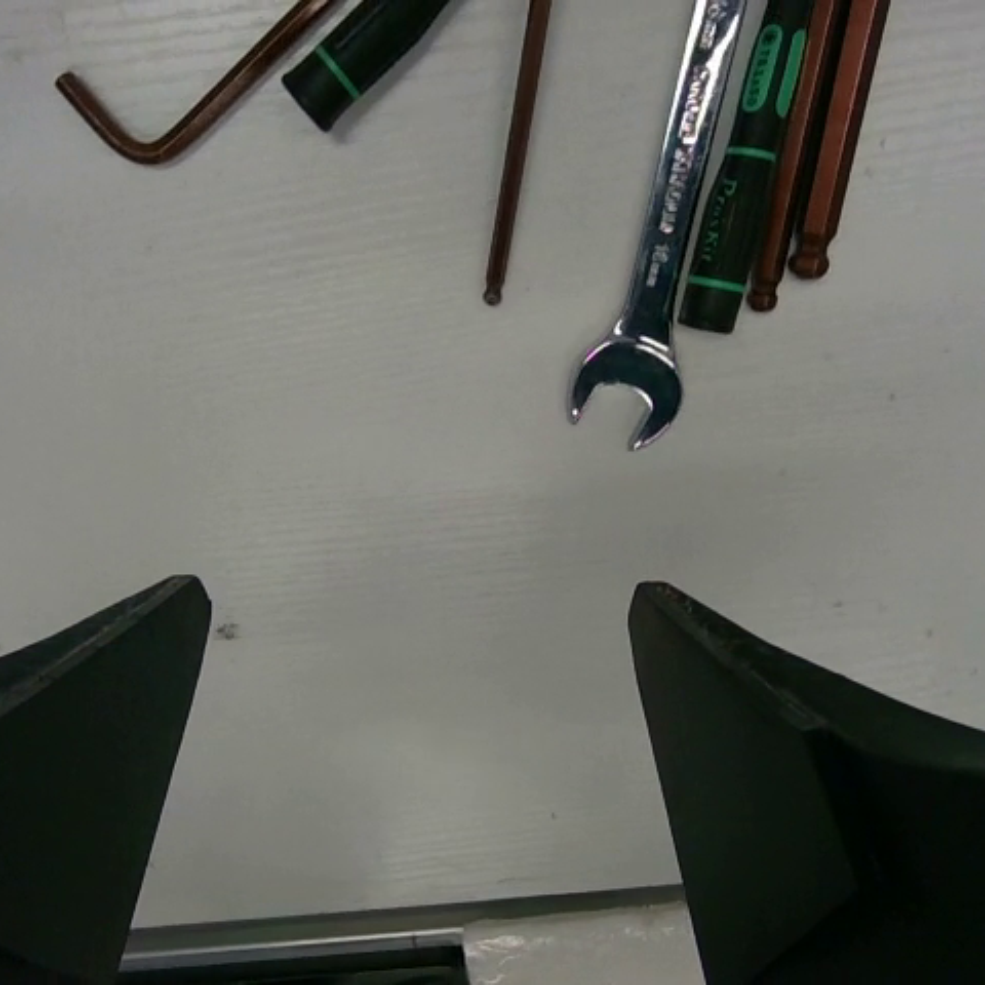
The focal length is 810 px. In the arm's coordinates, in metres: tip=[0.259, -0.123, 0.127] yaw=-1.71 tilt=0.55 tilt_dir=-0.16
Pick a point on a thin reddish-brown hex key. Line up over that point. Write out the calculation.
Thin reddish-brown hex key: pixel (514, 154)
Where the gripper would land: (426, 444)
Gap right in the picture ≈ 0.025 m
Gap up in the picture ≈ 0.084 m
Picture right, in the arm's axes = (cos(yaw), sin(yaw)) = (cos(-1.71), sin(-1.71)) = (-0.139, -0.990)
Picture up, in the arm's axes = (-sin(yaw), cos(yaw)) = (0.990, -0.139)
Move = gap right × picture right + gap up × picture up = 0.025 × (-0.139, -0.990) + 0.084 × (0.990, -0.139) = (0.080, -0.036) m
New position = tip + move = (0.259, -0.123) + (0.080, -0.036) = (0.339, -0.159) m
Distance to move = √(0.080² + (-0.036)²) = 0.088 m
Lined up before moving (within 0.02 m)? 0.088 ≥ 0.02, so no
